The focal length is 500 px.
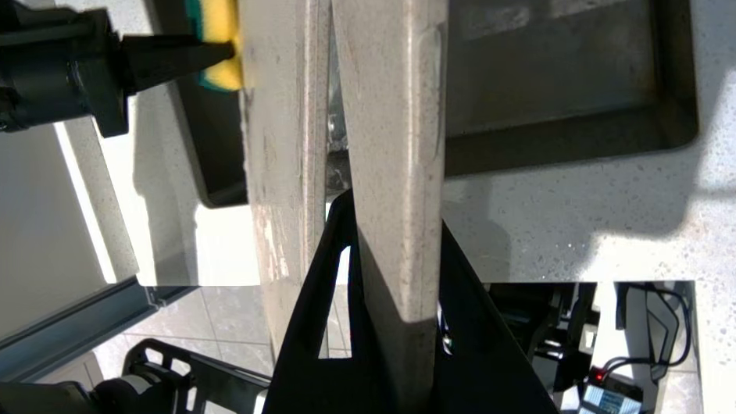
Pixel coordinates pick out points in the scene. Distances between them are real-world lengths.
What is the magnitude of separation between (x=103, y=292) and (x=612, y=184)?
0.66 m

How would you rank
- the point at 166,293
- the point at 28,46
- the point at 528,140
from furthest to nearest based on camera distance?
the point at 166,293, the point at 528,140, the point at 28,46

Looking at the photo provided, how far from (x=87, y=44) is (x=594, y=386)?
3.747 feet

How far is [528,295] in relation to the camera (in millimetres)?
1097

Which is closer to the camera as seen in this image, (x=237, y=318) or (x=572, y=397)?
(x=572, y=397)

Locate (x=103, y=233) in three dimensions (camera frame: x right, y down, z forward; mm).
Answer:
(-362, 37, 659)

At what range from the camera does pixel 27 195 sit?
2.018 feet

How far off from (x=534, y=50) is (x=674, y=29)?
0.489ft

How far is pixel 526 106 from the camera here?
0.61m

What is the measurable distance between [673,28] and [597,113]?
0.376 ft

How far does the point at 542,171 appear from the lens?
1.400 feet

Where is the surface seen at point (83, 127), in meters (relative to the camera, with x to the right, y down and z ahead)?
(-0.386, -0.107, 0.653)

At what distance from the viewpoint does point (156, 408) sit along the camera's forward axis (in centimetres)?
62.0

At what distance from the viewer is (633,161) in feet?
1.30

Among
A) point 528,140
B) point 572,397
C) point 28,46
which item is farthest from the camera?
point 572,397

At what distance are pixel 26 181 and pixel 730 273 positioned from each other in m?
0.75

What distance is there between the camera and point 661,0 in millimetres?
511

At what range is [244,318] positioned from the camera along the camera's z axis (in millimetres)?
2018

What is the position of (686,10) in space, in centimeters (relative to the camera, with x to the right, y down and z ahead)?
(22.4, -13.8, 37.1)

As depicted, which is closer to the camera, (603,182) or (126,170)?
(603,182)

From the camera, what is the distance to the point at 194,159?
60.0cm

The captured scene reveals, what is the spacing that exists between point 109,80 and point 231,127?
33.2 cm
